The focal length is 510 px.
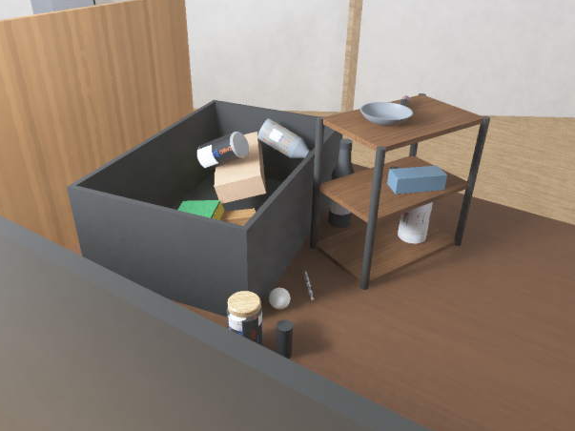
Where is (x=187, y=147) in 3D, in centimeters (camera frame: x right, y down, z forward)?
(-27.4, -18.7, 140.6)

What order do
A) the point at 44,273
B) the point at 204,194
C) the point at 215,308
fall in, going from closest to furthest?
the point at 44,273 → the point at 215,308 → the point at 204,194

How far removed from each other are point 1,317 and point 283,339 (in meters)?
0.475

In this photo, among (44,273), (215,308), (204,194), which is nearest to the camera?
(44,273)

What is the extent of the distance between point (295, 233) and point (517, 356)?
0.522m

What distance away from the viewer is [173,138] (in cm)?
133.1

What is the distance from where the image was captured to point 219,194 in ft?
4.091

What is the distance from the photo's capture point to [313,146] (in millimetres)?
1444

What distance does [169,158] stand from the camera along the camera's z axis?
1.334m

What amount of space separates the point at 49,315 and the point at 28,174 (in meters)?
1.114

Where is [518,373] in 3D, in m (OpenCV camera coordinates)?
(0.418, 0.286, 0.924)

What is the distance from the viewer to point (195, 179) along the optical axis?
58.39 inches

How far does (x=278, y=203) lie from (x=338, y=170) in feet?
0.917

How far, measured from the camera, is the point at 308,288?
1.111 meters

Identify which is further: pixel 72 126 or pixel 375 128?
pixel 72 126

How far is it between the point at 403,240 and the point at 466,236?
18.2 centimetres

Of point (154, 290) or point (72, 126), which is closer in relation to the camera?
point (154, 290)

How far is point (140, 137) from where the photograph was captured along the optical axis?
178.8 cm

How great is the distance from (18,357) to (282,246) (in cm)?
60.9

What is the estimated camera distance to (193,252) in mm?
984

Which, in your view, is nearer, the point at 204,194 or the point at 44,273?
the point at 44,273

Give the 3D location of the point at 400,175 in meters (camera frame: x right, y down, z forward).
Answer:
(0.251, -0.087, 1.127)

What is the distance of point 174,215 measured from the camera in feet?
3.140
